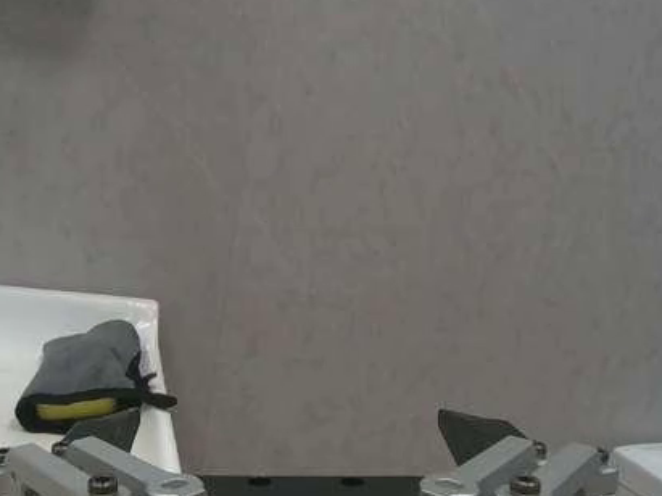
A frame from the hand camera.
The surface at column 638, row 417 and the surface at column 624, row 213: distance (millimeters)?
315mm
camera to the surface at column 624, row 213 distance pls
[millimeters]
889mm
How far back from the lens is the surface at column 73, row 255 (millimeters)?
673mm
